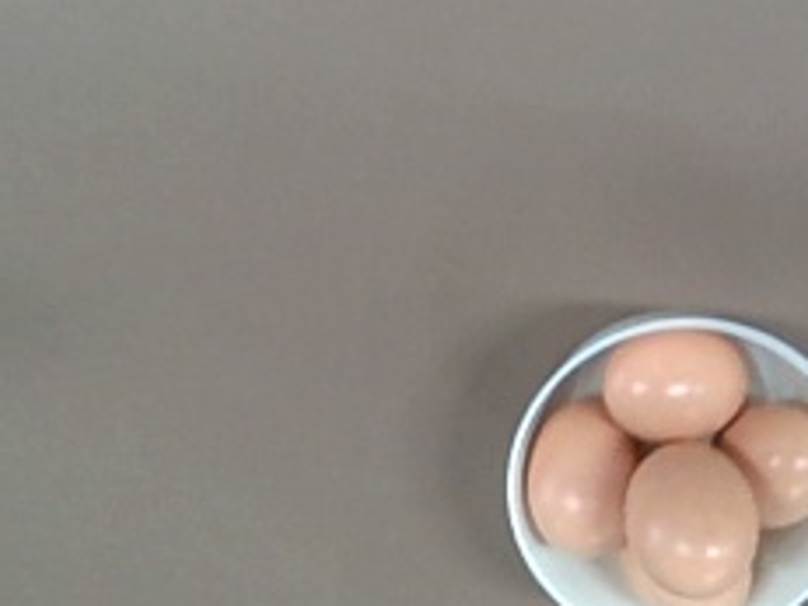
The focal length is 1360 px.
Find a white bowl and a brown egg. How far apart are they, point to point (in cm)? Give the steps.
White bowl: pixel (799, 558), depth ≈ 47.3 cm
Brown egg: pixel (676, 383), depth ≈ 44.6 cm
Offset across the image ≈ 8.0 cm
Depth offset = 47.3 − 44.6 = 2.7 cm
Distance = √(offset across the image² + depth offset²) = √(8.0² + 2.7²) = 8.4 cm
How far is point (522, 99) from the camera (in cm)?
48.1
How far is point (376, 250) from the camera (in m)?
0.49
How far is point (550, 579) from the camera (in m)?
0.47
